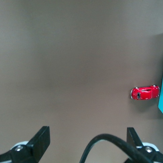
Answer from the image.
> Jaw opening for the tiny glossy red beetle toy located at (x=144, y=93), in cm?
3.8 cm.
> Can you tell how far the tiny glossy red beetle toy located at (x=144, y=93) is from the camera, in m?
0.385 m.
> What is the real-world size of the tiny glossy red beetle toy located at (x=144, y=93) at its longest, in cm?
8.7 cm.
